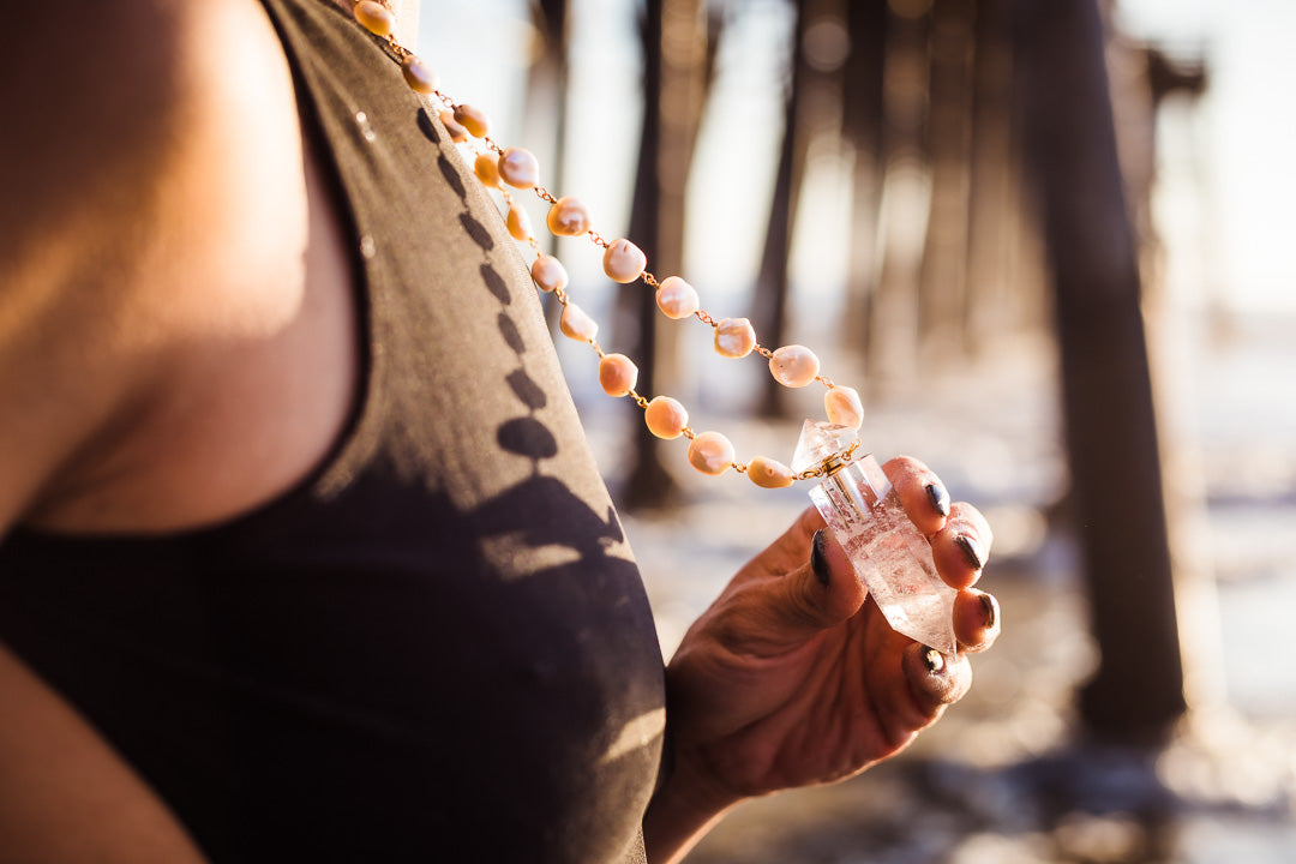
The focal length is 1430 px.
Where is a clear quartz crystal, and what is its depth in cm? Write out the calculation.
Location: (877, 537)
Endpoints: (808, 420), (951, 653)
Size in pixels = sqrt((951 - 808)^2 + (653 - 420)^2) = 273 px
Real size ≈ 6.5 cm
Depth = focal length * real size / size in pixels = 1430 * 6.5 / 273 = 34.0 cm
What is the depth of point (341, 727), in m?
0.277
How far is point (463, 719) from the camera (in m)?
0.284
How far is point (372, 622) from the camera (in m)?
0.275
